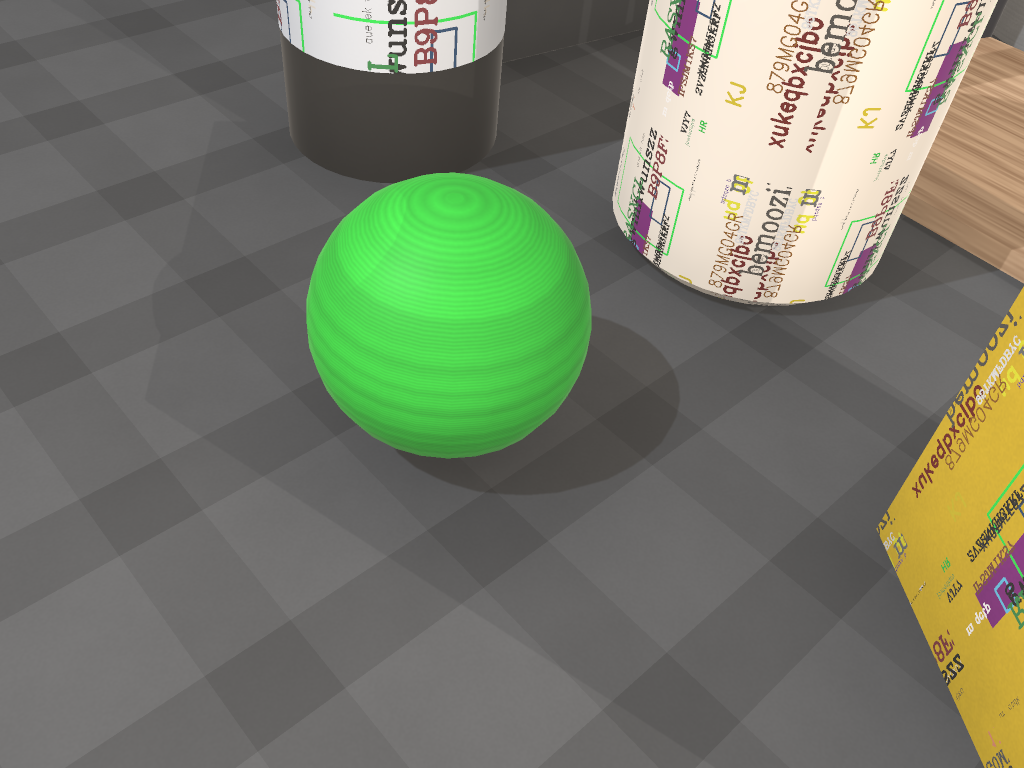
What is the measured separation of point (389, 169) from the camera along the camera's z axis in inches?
12.26

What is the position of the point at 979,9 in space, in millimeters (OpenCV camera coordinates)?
(114, -91, 224)

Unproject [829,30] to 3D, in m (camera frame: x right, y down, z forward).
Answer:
(0.075, -0.084, 0.218)

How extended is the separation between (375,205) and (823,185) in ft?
0.406

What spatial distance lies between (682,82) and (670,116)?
0.036 ft

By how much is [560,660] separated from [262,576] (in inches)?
2.67

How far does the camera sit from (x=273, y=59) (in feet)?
1.215

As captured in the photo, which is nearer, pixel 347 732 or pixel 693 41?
pixel 347 732

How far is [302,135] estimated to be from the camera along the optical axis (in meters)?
0.318

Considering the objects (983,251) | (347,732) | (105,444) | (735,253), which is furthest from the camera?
(983,251)

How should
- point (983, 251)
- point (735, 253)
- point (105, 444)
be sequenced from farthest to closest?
point (983, 251), point (735, 253), point (105, 444)

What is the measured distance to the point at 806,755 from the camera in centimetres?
18.5

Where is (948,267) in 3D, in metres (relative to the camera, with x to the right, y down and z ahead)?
(0.145, -0.039, 0.307)

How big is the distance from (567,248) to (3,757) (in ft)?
0.493

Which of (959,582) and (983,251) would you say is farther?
(983,251)

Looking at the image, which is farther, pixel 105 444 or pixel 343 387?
pixel 105 444

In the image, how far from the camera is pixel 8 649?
7.35 inches

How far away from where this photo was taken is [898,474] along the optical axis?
24.0 cm

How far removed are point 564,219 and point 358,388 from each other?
0.444 ft

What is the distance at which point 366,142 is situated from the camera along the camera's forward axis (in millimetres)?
305

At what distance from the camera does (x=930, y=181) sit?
1.080ft

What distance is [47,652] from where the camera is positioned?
18.7 centimetres
